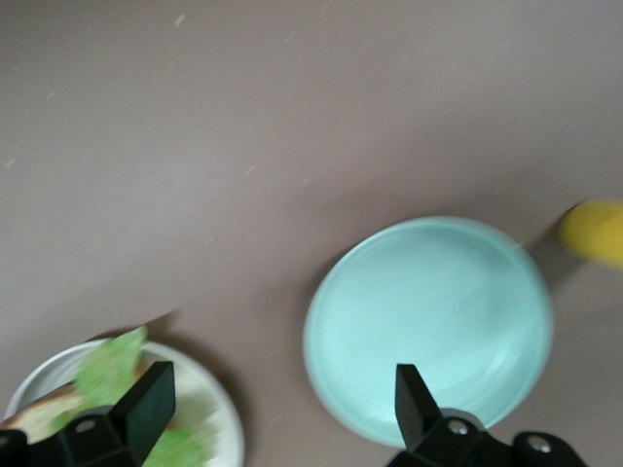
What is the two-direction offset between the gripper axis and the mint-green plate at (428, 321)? 111 millimeters right and 33 millimeters down
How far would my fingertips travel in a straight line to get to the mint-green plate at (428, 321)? 195 millimeters
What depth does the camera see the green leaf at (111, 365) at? 299 millimeters
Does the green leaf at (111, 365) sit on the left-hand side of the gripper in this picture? yes
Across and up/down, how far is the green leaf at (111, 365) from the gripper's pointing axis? 150 millimeters left and 60 millimeters down
